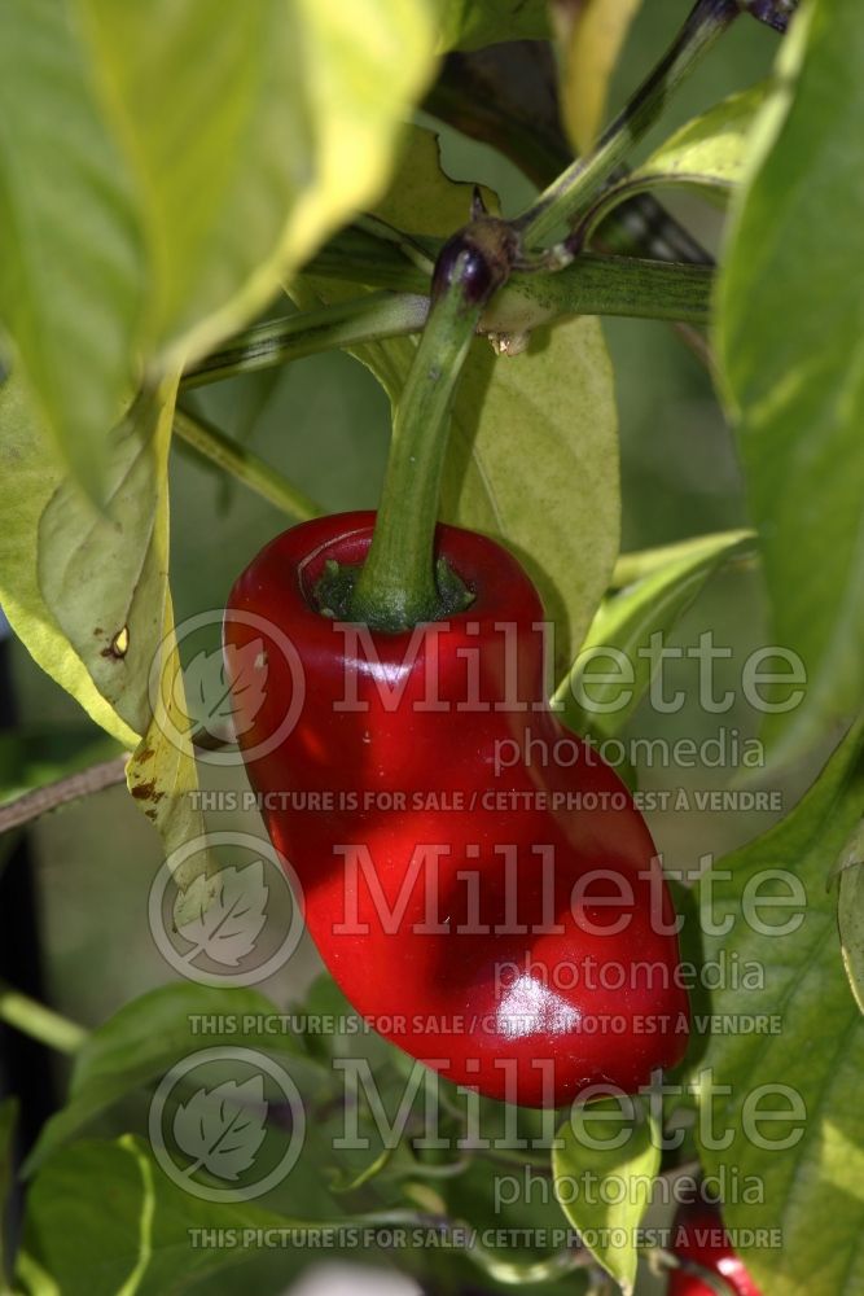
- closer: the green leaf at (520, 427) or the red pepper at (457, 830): the red pepper
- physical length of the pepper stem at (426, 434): 5.1 cm
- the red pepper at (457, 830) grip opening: 4.3 cm
